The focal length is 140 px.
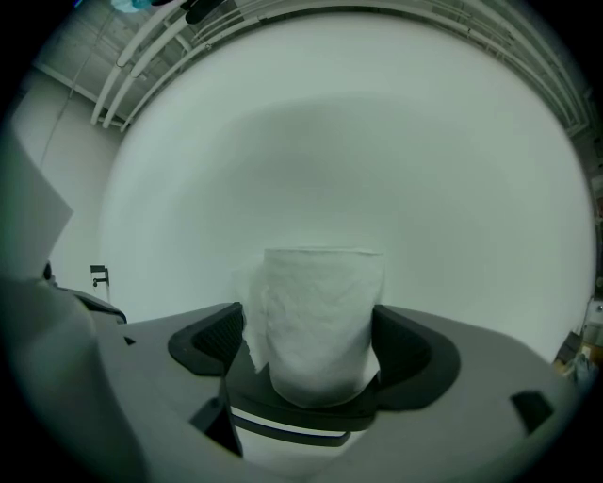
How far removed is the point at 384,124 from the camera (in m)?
0.130

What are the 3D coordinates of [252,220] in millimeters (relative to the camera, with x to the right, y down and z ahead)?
(-60, -22, 161)

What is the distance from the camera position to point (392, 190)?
0.126 metres

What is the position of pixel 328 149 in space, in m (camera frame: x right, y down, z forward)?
(0.029, -0.101, 0.144)

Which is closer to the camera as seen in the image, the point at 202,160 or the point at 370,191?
the point at 370,191

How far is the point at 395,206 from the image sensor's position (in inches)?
4.90

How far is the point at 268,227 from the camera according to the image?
0.509ft

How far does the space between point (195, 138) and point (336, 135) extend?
26.6 cm

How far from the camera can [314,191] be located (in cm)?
14.5

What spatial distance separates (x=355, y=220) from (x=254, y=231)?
0.363ft

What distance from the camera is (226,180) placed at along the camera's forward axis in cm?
17.7

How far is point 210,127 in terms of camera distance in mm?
195

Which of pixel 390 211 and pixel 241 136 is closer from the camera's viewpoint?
pixel 390 211

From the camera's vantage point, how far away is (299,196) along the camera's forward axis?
14.9 centimetres

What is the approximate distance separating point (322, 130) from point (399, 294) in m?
0.200

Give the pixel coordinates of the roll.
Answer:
(316, 302)

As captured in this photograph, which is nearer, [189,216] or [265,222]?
[265,222]

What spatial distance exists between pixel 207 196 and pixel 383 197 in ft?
0.757
